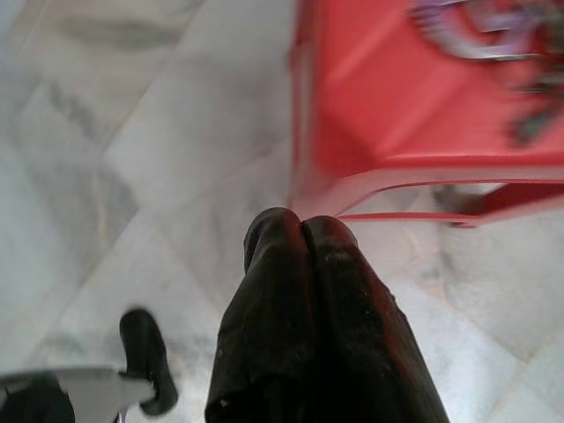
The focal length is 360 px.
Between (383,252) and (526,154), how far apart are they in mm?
449

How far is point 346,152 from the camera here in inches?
8.18

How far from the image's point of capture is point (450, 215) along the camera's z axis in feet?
1.606

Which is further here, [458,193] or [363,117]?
[458,193]

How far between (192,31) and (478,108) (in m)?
0.643

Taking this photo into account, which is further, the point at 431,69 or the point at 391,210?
the point at 391,210

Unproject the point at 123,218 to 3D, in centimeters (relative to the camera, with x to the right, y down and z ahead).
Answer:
(-29.5, 2.4, 67.4)

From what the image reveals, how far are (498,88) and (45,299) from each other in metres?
0.791

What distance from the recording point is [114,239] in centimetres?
67.4

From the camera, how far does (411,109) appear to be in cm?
20.2

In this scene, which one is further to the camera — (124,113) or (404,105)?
(124,113)

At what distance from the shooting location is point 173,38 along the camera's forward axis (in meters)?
0.703

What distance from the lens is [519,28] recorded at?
0.645ft

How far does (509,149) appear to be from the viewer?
19.6 cm

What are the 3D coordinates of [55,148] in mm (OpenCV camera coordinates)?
(-440, -113, 698)

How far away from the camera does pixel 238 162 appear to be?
2.160ft

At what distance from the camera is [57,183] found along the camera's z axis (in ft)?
2.272

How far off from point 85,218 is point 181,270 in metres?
0.216

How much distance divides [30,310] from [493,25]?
83.2 centimetres

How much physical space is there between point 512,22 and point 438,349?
0.566 m

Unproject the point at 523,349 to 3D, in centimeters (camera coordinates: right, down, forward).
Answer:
(42.4, 24.8, 60.0)
